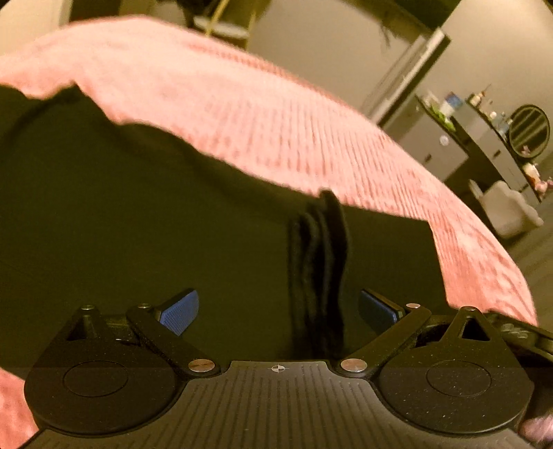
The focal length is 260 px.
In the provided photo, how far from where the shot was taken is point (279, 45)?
59.21 inches

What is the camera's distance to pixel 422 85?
130.6 centimetres

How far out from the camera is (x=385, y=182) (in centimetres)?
34.4

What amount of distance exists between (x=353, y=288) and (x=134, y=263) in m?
0.167

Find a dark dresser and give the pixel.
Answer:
[484, 152]

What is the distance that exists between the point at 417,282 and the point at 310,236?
14.6cm

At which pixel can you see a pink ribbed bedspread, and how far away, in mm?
(283, 131), 301 mm

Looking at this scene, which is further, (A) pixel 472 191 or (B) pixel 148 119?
(A) pixel 472 191

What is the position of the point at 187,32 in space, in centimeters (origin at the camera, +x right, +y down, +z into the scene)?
(-19.3, -41.5, 40.7)

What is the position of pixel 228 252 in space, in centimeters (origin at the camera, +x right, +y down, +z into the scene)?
(-3.2, 1.6, 16.9)

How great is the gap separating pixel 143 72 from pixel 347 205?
1.012 feet

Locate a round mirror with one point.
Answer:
[529, 131]

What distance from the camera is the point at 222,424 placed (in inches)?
1.58

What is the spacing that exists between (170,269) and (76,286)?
6.0 cm

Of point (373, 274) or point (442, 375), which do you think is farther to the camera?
point (373, 274)

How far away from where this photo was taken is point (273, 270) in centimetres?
17.7

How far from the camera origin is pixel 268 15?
1352mm

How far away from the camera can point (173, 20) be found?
3.851 feet

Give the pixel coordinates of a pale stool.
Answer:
(508, 210)

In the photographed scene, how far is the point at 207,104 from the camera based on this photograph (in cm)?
26.9

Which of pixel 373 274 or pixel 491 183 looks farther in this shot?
pixel 491 183
